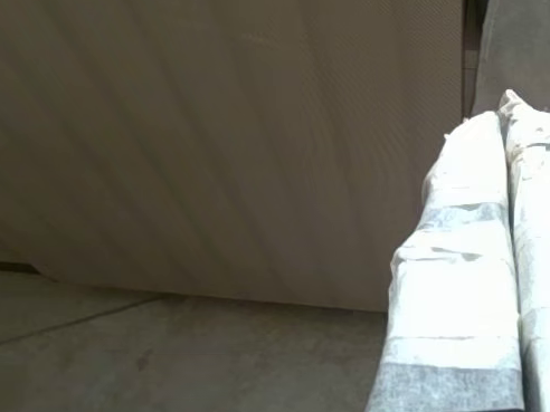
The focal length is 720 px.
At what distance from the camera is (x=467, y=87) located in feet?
1.191

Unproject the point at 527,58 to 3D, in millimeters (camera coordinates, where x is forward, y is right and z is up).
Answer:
(335, 123, 73)

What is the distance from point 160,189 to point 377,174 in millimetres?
168

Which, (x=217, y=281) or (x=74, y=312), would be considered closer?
(x=217, y=281)

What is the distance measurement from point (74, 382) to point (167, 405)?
100 millimetres

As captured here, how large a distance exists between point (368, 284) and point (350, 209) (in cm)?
14.1

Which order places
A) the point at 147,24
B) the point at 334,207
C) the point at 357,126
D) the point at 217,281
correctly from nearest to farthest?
the point at 147,24 < the point at 357,126 < the point at 334,207 < the point at 217,281

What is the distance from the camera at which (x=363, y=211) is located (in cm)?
49.7

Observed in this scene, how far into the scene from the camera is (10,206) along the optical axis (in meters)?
0.625

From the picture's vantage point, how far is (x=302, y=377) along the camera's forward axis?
2.343ft

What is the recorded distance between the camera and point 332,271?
611 millimetres

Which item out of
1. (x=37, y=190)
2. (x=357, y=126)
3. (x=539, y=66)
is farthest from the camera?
(x=37, y=190)

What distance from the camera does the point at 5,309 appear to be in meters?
0.830

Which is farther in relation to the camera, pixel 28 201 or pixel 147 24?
pixel 28 201

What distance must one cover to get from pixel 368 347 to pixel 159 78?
40.3cm

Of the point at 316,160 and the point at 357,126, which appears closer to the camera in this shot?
the point at 357,126

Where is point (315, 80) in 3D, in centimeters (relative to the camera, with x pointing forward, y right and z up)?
(37.0, 2.1, 6.4)

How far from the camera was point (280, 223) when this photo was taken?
548 mm

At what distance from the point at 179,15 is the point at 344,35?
0.079 m

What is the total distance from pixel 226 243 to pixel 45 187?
0.138 metres

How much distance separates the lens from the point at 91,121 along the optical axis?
470 millimetres

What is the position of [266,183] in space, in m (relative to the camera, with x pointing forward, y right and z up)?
(0.492, -0.004, 0.015)

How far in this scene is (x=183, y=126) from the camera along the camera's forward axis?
448 mm
